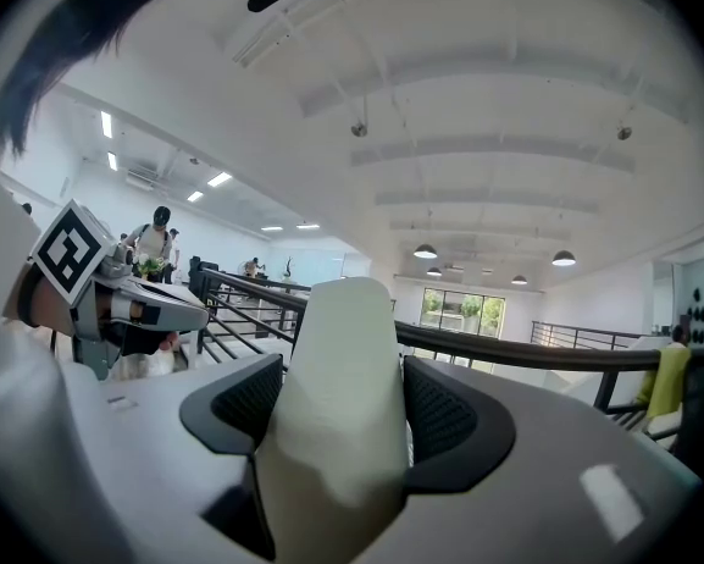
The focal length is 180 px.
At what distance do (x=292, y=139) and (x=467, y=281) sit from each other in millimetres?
6036

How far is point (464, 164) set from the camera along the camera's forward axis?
2.734 meters

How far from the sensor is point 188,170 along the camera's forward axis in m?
3.467

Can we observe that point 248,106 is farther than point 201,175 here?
No

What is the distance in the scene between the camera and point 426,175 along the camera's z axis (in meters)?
3.321

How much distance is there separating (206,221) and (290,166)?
16.651 ft

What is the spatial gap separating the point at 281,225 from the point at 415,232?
4621 millimetres

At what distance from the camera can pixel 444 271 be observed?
6040 mm

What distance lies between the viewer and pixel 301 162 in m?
2.422

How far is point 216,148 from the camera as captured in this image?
1.331 meters

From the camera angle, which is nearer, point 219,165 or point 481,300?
point 219,165

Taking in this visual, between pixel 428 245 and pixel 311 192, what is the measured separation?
2.649 metres

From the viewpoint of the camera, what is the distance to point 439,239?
561.7cm

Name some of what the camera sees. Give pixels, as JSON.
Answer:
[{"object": "case", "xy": [338, 415]}]

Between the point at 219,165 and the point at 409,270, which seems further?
the point at 409,270

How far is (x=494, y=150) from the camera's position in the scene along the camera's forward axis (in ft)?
6.879

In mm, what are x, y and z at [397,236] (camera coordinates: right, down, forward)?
(1595, -1596, 6200)

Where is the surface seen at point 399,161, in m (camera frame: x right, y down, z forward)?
(0.948, -2.324, 3.079)
